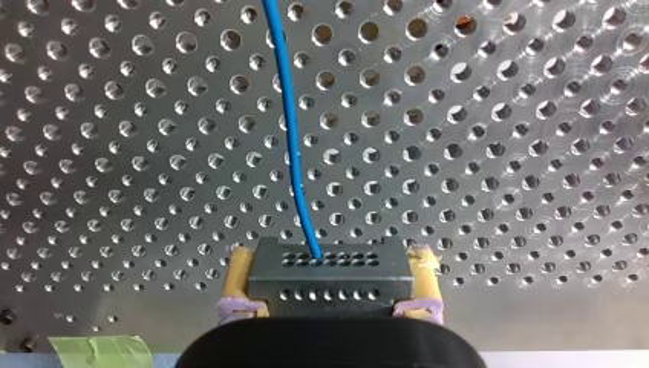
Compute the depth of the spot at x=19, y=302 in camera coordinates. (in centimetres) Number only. 30.7
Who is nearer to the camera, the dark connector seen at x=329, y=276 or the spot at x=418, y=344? spot at x=418, y=344
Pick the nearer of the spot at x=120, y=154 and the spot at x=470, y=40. spot at x=470, y=40
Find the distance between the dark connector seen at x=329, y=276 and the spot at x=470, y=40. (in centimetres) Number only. 13.6
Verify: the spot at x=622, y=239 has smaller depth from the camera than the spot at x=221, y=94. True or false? false
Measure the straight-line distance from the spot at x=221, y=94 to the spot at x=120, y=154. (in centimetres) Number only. 6.6
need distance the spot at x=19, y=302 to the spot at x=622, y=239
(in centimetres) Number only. 37.3
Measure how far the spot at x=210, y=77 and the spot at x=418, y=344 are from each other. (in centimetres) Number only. 16.8
